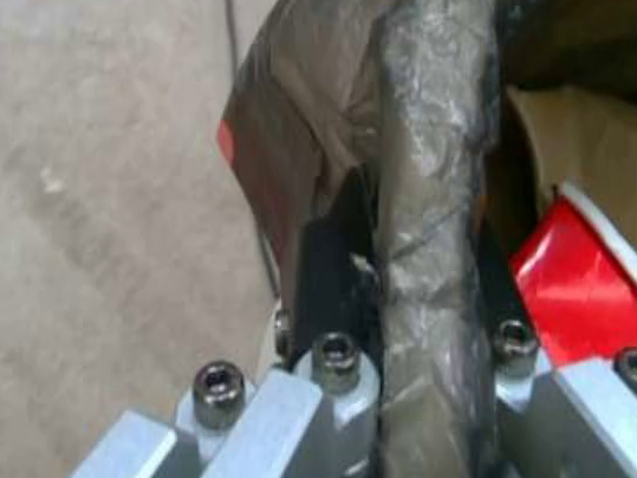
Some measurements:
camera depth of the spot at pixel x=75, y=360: 0.51 m
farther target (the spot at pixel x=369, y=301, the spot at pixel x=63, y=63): the spot at pixel x=63, y=63
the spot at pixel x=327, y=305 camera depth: 0.12 m
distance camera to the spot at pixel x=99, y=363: 0.51 m
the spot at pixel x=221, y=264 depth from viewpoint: 0.55 m
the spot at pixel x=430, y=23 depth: 0.12 m
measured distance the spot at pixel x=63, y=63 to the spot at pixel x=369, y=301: 0.64 m
